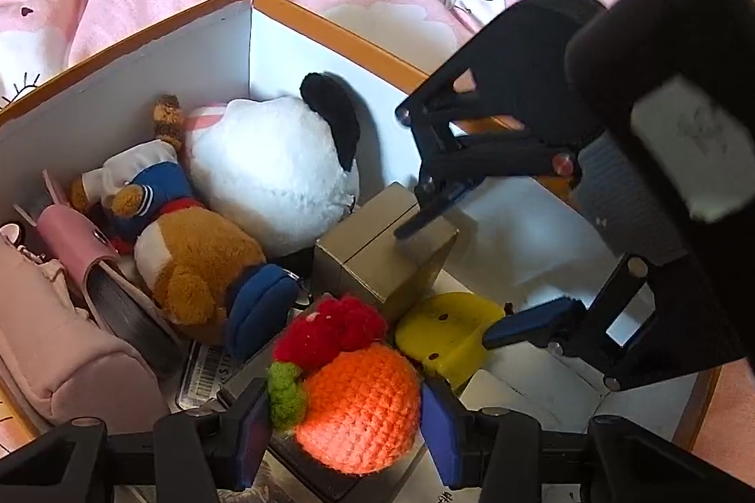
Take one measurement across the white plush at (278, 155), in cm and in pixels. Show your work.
Actual size ≈ 7.8 cm
Endpoints: (261, 101), (308, 248)
Size in pixels = √((308 - 261)² + (248 - 101)²) = 154 px
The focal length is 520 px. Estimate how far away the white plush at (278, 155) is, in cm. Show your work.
Distance = focal length × actual size / size in pixels = 520 × 7.8 / 154 = 26.3 cm
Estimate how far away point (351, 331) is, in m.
0.151
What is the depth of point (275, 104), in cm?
25.0
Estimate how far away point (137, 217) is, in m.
0.223
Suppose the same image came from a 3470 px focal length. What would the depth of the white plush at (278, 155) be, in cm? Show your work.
Distance = focal length × actual size / size in pixels = 3470 × 7.8 / 154 = 175.8 cm
